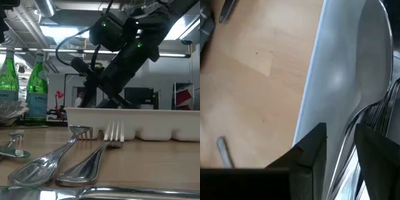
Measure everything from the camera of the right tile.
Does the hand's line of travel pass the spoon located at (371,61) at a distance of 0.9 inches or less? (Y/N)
N.
